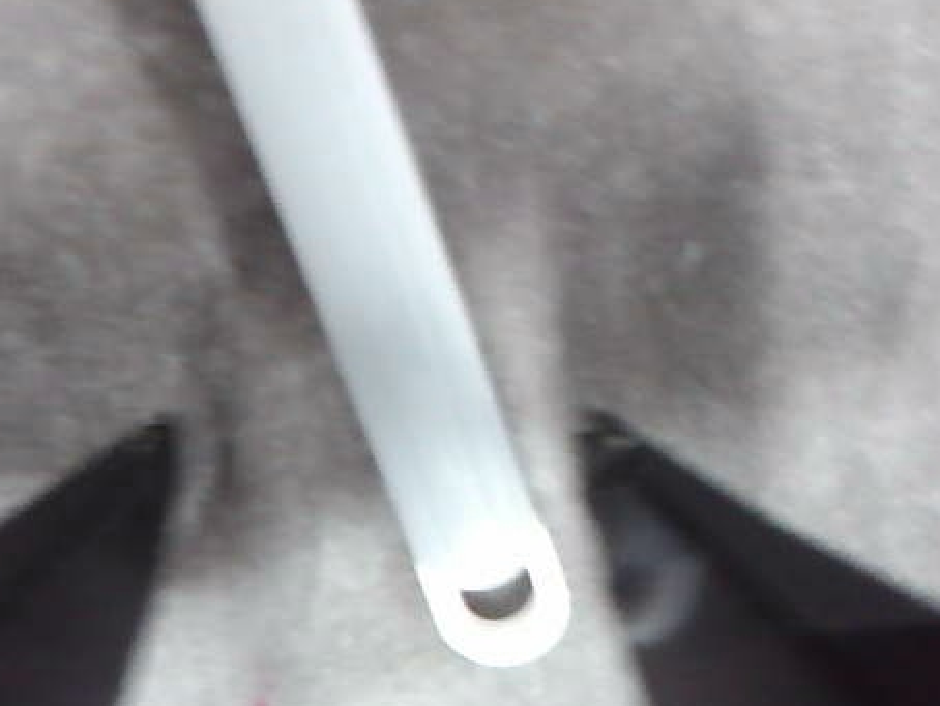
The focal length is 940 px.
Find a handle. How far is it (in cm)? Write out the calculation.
Location: (344, 206)
Edges: (282, 223), (418, 170)
Span in the image = sqrt((418 - 282)**2 + (223 - 170)**2) = 146 px
Physical span ~ 2.0 cm
Depth = focal length * physical span / span in the image = 940 * 2.0 / 146 = 12.9 cm
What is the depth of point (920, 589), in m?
0.153
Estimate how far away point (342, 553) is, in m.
0.141
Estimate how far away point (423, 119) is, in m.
0.140
